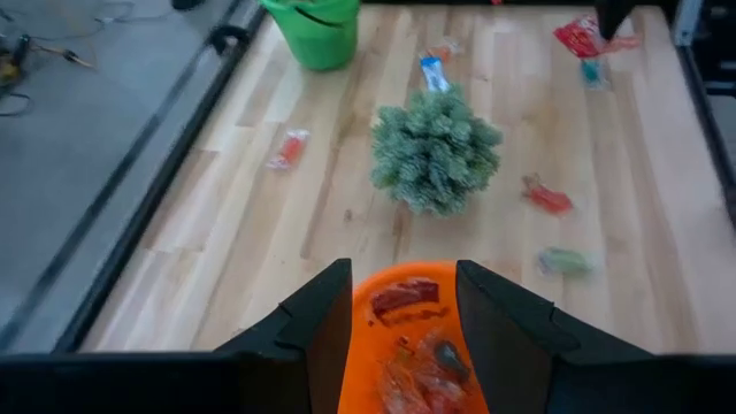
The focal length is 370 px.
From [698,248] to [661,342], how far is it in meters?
0.125

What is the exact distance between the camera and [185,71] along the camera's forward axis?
2.112 meters

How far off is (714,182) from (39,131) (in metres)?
2.718

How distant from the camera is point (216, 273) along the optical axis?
46.5 centimetres

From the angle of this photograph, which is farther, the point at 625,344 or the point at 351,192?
the point at 351,192

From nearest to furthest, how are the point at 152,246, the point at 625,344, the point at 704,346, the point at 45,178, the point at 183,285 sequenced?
the point at 625,344 < the point at 704,346 < the point at 183,285 < the point at 152,246 < the point at 45,178

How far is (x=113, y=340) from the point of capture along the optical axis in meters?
0.434

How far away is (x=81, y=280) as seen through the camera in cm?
147.7

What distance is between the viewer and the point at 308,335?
0.063 meters

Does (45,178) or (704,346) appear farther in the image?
(45,178)

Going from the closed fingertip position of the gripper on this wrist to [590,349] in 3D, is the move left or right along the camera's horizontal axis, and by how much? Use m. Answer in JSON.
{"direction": "right", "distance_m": 0.025}

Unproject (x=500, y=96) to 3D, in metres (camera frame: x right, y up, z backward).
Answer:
(0.198, 0.175, -0.567)

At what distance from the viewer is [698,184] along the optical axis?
0.452 m

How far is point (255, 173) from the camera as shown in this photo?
54.2 centimetres

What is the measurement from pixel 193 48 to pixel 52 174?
102.4cm

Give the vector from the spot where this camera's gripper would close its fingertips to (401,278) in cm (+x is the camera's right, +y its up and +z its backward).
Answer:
(1.5, -3.6, -19.2)

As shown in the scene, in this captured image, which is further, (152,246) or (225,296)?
(152,246)

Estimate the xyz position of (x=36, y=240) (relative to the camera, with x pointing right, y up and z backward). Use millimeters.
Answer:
(-1467, -132, -1613)

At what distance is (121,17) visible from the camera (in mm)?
2479

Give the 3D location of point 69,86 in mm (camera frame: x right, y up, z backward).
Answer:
(-1772, 727, -2163)

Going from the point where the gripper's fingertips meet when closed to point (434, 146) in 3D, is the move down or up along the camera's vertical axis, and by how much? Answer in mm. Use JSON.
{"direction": "up", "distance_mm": 83}

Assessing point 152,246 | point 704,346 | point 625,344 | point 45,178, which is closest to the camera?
point 625,344

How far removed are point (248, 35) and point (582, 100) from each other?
588 mm

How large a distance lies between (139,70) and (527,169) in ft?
7.945

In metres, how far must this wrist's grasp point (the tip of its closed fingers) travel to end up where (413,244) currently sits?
0.348

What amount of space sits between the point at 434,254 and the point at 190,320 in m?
0.298

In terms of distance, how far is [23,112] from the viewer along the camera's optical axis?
2.085 metres
